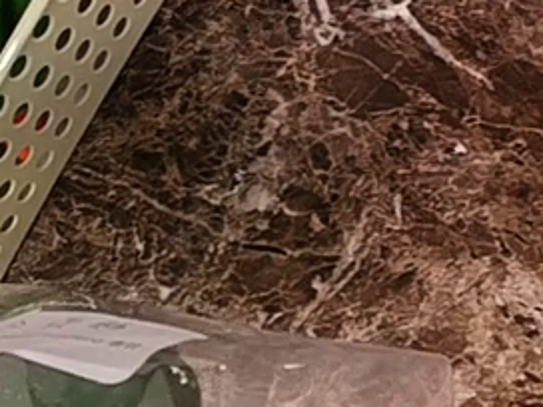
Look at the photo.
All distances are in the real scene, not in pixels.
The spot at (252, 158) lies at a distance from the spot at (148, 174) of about 0.043 m.
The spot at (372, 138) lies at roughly 0.252 m from the camera.
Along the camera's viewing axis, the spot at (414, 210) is 0.246 m out.
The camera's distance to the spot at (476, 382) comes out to 0.237 m.
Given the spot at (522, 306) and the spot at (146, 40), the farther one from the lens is the spot at (146, 40).
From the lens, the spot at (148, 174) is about 0.269 m away.
